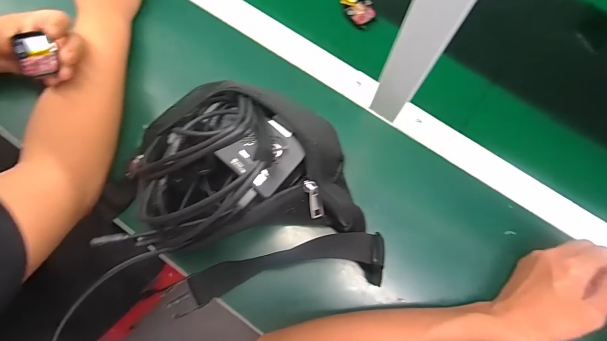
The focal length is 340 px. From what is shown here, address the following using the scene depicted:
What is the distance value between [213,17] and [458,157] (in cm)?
38.2

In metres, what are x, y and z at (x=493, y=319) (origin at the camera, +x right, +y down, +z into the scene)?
(0.189, 0.148, 0.343)

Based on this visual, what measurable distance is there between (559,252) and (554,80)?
2.388 ft

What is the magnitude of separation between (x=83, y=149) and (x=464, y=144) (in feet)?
1.481

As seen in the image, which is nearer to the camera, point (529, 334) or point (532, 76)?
point (529, 334)

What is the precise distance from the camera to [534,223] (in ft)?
1.346

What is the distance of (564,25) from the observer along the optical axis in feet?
2.631

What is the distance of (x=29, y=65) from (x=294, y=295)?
37.6 cm

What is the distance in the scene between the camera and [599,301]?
1.107 feet

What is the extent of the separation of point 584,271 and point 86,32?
598mm

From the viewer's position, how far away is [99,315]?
567mm

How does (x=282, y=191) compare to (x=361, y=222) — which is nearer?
(x=282, y=191)

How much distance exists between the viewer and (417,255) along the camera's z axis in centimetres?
48.1

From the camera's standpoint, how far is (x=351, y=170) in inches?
19.56

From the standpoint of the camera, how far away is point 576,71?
837 mm

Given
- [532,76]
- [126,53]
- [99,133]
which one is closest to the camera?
[99,133]

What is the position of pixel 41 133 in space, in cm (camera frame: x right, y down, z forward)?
(-27.1, -3.8, 35.6)

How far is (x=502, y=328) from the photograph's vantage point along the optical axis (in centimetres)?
33.9

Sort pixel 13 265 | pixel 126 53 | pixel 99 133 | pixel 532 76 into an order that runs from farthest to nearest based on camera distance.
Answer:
1. pixel 532 76
2. pixel 126 53
3. pixel 99 133
4. pixel 13 265

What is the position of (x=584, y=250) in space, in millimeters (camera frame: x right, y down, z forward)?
(290, 83, 356)

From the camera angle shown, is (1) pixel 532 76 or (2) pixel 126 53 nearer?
(2) pixel 126 53

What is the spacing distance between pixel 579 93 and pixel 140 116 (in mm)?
988

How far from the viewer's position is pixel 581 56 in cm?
81.2
